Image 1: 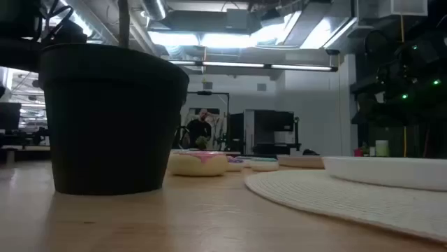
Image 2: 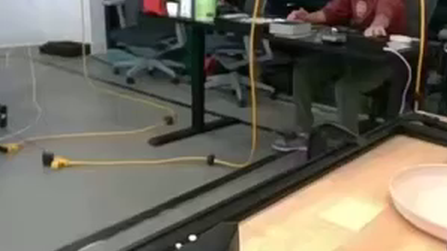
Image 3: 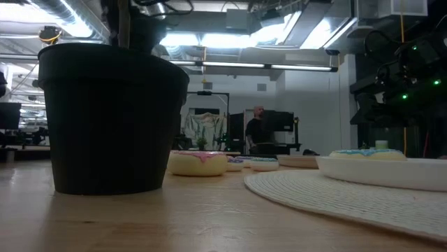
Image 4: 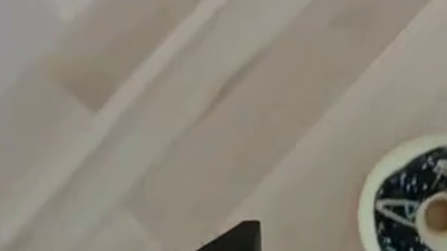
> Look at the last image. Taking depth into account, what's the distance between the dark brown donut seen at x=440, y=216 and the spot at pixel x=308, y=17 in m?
0.13 meters
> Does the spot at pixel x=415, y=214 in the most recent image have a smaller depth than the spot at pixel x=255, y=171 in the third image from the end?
Yes
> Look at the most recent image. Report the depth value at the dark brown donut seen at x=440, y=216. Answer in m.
0.23 meters
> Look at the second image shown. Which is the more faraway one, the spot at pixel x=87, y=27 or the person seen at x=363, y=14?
The spot at pixel x=87, y=27
